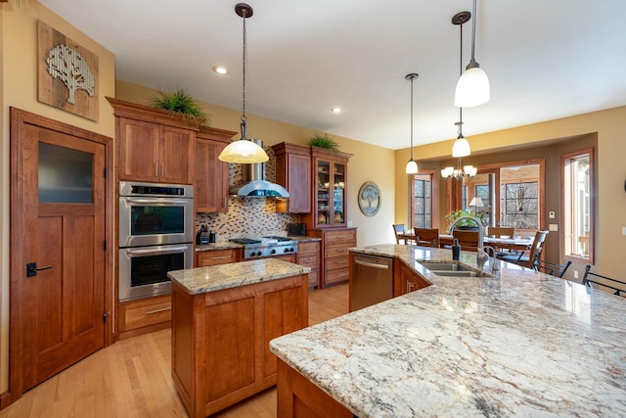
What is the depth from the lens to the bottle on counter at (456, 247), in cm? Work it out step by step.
Opposite edges: (455, 237), (457, 260)
Real size across the view ≈ 20.5 cm
Size in pixels = √((457 - 455)² + (260 - 237)²) = 23 px
Focal length ≈ 280 px
Depth = focal length × real size / size in pixels = 280 × 20.5 / 23 = 249.6 cm
